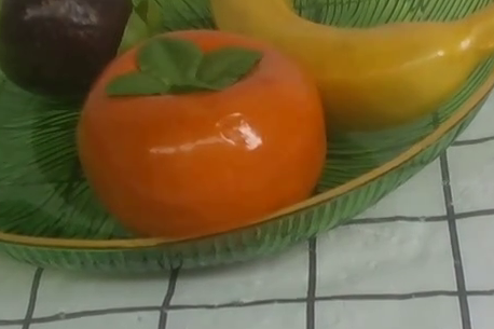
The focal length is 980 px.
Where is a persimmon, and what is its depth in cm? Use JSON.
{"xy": [204, 119], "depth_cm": 29.2}
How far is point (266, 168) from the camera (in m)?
0.299
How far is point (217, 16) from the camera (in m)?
0.383
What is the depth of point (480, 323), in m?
0.299
